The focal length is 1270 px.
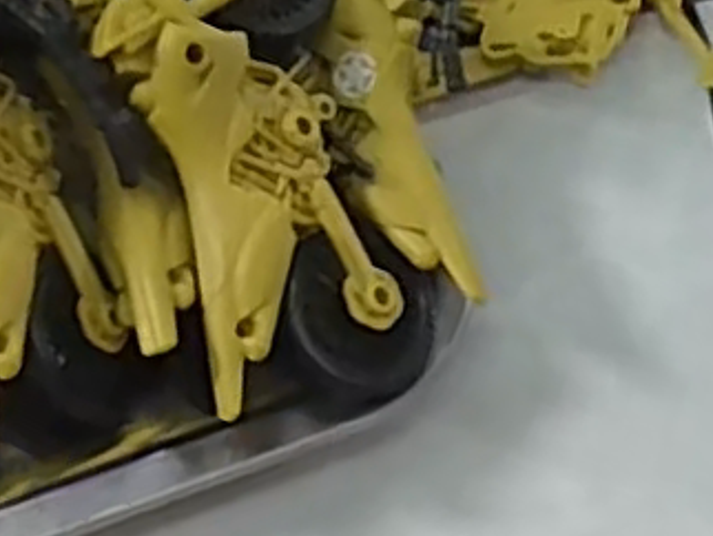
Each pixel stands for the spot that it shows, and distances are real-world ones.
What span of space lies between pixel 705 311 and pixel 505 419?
0.198 ft

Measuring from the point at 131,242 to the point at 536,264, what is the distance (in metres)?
0.113

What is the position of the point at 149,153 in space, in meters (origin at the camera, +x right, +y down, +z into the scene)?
(-0.045, -0.025, 0.273)

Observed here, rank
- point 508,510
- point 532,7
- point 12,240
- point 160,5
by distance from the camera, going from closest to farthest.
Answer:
1. point 12,240
2. point 160,5
3. point 508,510
4. point 532,7

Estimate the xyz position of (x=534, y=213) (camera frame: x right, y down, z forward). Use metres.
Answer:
(0.047, -0.014, 0.337)

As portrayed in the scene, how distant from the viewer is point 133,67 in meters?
0.268

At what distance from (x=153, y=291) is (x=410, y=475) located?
80 mm

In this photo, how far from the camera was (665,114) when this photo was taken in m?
0.349

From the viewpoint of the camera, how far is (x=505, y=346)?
1.049 feet

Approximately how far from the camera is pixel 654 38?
356mm

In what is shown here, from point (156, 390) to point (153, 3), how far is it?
0.323 ft

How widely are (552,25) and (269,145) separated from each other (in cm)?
11.5

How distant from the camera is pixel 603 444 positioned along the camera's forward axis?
0.313 m

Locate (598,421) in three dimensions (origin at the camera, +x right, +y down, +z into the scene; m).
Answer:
(0.058, 0.037, 0.316)

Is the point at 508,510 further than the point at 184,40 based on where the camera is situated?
Yes

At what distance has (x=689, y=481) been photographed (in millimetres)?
310

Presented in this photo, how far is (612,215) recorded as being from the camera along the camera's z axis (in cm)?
33.9

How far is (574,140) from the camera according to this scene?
0.345 m

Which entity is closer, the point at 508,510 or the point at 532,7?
the point at 508,510

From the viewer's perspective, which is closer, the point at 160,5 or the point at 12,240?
the point at 12,240

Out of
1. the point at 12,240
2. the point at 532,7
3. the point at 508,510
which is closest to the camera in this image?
the point at 12,240

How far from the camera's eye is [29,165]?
0.267 m

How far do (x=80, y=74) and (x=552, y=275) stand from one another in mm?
134
